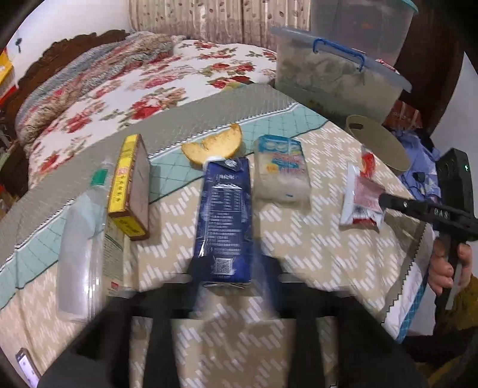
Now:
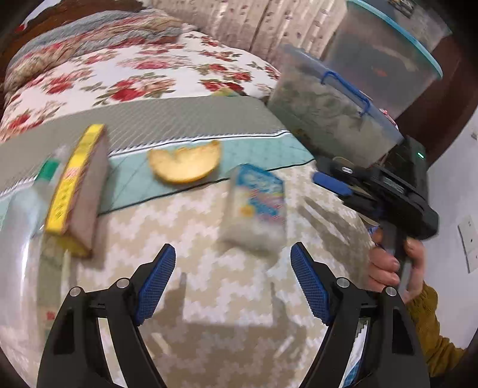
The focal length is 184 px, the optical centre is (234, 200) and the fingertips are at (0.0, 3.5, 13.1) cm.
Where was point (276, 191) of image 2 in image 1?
[294, 150]
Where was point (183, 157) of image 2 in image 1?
[211, 143]
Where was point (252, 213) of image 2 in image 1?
[276, 169]
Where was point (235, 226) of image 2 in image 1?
[263, 182]
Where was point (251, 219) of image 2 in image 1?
[276, 173]
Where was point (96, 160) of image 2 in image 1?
[139, 160]
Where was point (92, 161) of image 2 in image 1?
[137, 161]
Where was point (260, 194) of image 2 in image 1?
[280, 154]
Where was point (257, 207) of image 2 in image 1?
[280, 164]
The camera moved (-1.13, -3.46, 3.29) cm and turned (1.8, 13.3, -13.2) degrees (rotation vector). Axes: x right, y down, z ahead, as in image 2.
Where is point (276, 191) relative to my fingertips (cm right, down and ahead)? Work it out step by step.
In image 1: (294, 150)
Lens distortion: too large to triangulate
Estimated depth ≈ 20.7 cm
Right of the camera = (x - centre x) * depth / focal length = (276 - 234) * 20.7 / 184 = 4.7 cm
Down from the camera = (y - centre y) * depth / focal length = (191 - 200) * 20.7 / 184 = -1.0 cm
From the fingertips = (right, down, depth) - fingertips = (4.7, -1.0, 20.7) - (0.0, 3.5, 13.1) = (4.7, -4.5, 7.6) cm
If I closed now, would that point be between the fingertips? no
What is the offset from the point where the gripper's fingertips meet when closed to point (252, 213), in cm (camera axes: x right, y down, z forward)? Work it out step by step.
In image 1: (276, 169)
Lens distortion: small
Corrected for the turn = (276, 169) rotated by (-1.8, -13.3, 13.2) degrees = (238, 181)
Parallax in y = 181 - 213 = -32 px
Pixels from centre = 181 - 200 = -19 px
Depth = (focal length * move down - pixels from centre * move ahead) / parallax = (184 * (-3.46) - (-19) * 3.29) / (-32) = (-636.64 - (-62.51)) / (-32) = -574.13 / (-32) = 17.9 cm
Right of the camera = (x - centre x) * depth / focal length = (252 - 234) * 17.9 / 184 = 1.8 cm
Down from the camera = (y - centre y) * depth / focal length = (213 - 200) * 17.9 / 184 = 1.3 cm
From the fingertips = (right, down, depth) - fingertips = (1.8, 1.3, 17.9) - (0.0, 3.5, 13.1) = (1.8, -2.2, 4.8) cm
If I closed now, would that point be between the fingertips? no
